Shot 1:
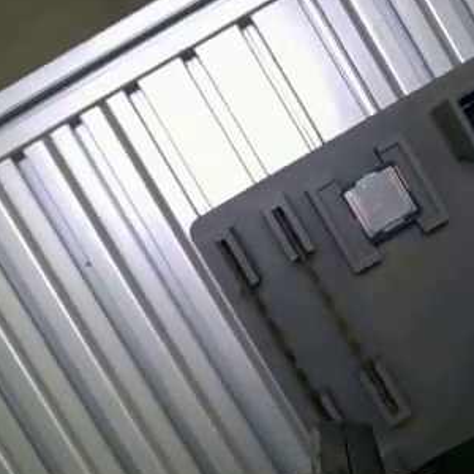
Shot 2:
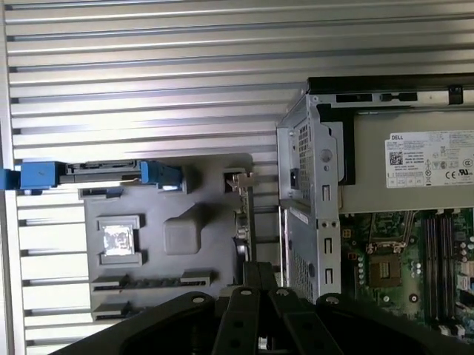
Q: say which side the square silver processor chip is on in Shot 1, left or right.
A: Right.
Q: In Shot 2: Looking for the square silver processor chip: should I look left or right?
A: Left.
